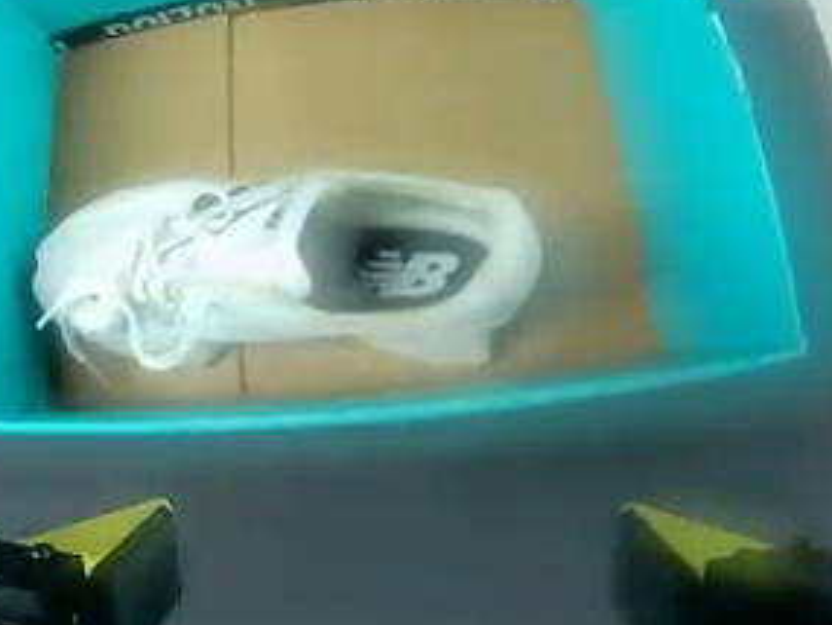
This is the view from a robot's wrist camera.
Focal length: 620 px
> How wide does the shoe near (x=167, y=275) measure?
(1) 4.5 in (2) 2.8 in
2
